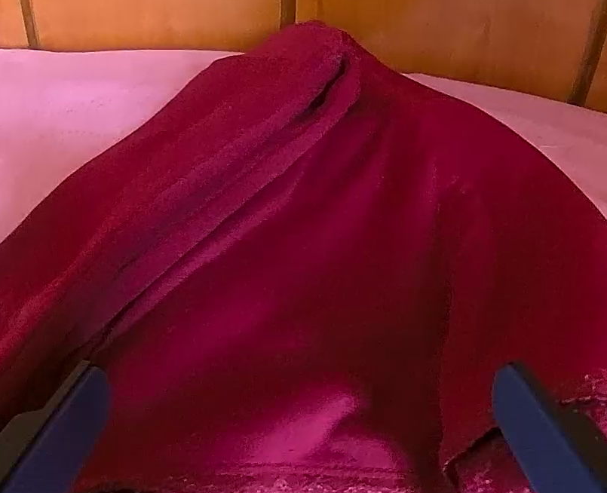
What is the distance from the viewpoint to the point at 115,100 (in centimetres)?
41.0

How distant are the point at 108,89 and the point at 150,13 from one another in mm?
248

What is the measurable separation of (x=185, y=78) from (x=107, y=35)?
0.996 ft

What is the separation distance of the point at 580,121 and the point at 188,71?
0.44m

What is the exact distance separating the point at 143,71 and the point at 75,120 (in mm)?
121

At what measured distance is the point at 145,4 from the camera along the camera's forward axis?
23.10 inches

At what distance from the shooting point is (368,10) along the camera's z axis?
551 millimetres

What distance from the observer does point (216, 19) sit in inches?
23.34

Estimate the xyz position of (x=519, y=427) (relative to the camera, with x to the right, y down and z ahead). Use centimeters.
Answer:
(4.6, 3.9, 8.6)

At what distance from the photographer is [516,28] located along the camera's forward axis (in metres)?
0.52

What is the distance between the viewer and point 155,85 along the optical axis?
43.6cm

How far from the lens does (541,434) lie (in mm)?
77

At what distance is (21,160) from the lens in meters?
0.33

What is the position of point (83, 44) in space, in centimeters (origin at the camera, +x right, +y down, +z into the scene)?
(-35.9, -32.7, 64.4)

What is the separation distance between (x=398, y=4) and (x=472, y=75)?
0.14 metres

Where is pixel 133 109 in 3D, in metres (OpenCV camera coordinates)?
(-0.158, -0.126, 0.396)

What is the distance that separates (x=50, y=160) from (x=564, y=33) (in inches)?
24.53

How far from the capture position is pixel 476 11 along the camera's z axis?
52.0cm
